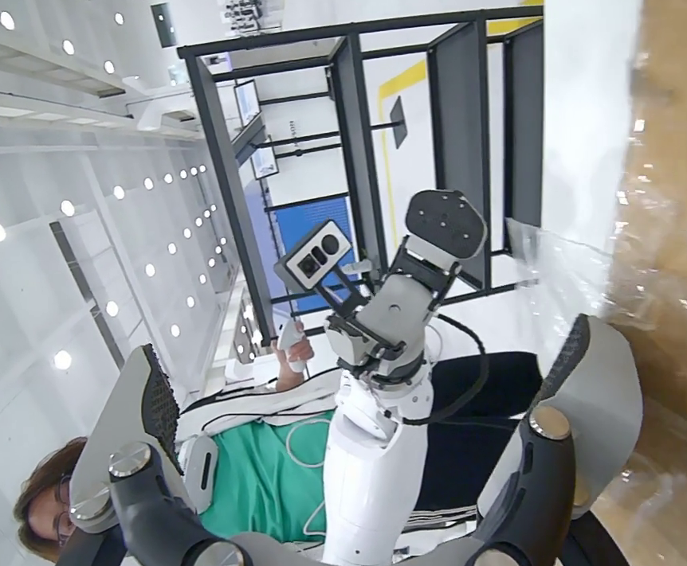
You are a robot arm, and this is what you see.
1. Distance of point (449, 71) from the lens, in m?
Approximately 1.23 metres.
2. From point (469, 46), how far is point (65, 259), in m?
Approximately 4.29 metres.
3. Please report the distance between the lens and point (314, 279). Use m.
Approximately 0.33 metres.
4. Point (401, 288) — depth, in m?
Approximately 0.28 metres.
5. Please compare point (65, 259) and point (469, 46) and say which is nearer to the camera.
Point (469, 46).
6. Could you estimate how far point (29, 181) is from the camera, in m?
Approximately 3.72 metres.
